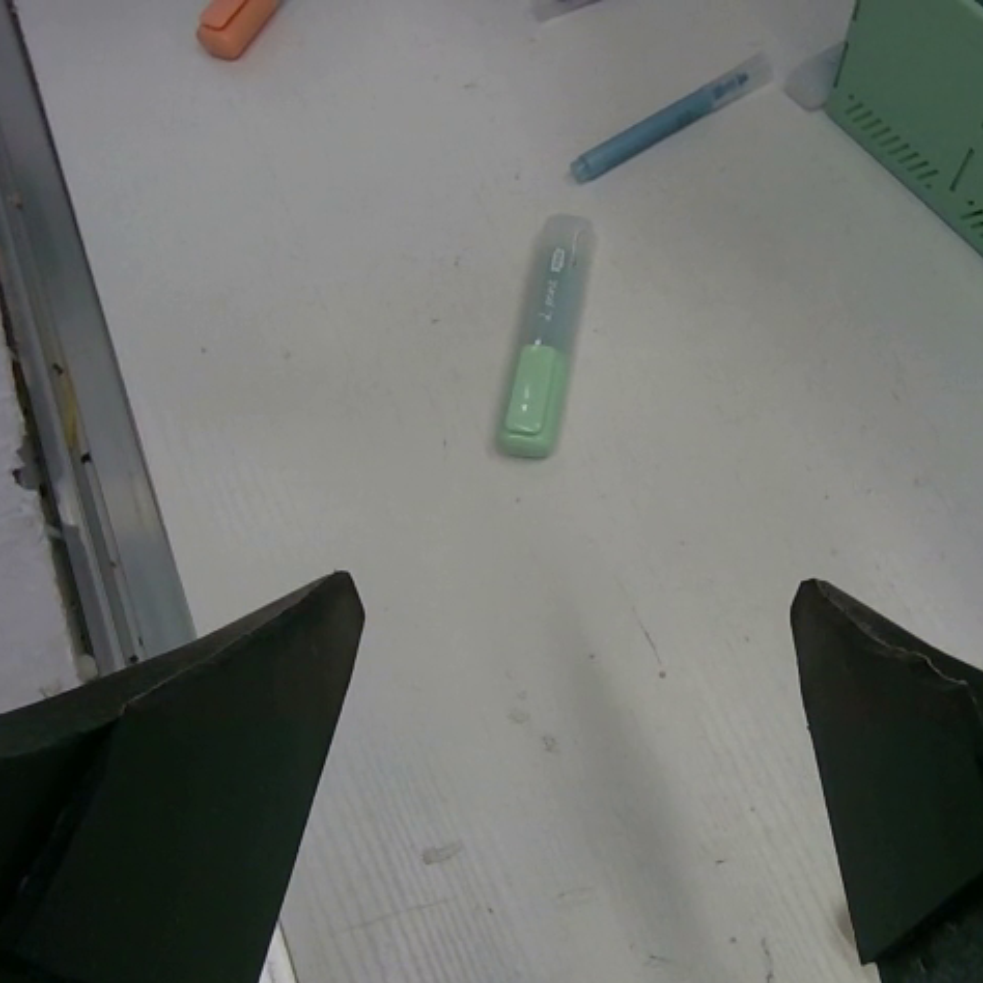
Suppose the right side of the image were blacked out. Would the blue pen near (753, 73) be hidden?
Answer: yes
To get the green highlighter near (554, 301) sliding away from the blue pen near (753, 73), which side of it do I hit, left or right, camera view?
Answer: right
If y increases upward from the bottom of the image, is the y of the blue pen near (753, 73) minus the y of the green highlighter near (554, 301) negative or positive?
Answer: positive
